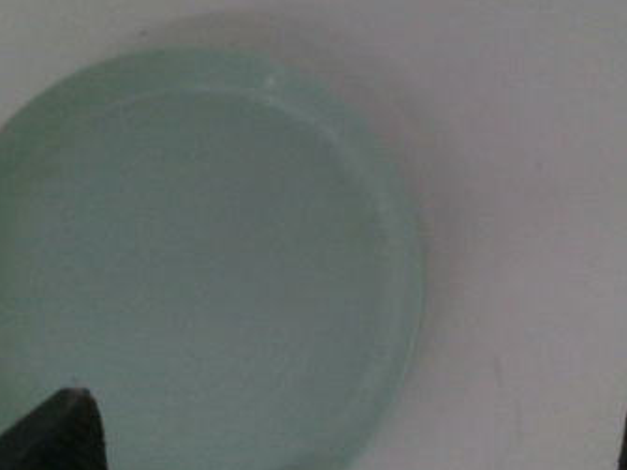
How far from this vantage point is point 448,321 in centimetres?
30.6

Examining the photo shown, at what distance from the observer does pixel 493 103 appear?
0.325 meters

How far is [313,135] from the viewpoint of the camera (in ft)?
1.064

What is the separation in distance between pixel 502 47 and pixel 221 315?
0.150 metres

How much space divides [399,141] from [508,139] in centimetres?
4.1

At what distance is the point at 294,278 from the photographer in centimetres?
31.2

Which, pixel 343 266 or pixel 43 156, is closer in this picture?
pixel 343 266

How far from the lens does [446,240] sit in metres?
0.313

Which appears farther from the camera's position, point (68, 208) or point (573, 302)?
point (68, 208)

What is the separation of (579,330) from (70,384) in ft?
0.609

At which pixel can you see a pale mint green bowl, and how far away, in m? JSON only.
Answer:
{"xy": [174, 298], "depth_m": 0.316}

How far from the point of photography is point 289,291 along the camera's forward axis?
31.1 cm

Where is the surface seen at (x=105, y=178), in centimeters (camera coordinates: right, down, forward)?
(-8.1, -2.2, 33.0)

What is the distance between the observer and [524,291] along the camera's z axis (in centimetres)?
30.6

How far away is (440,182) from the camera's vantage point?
0.319 meters

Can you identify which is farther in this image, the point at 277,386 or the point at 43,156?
the point at 43,156

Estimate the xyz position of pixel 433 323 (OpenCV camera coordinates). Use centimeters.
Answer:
(4.3, 3.2, 30.7)

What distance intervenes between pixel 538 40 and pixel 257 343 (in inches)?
6.26
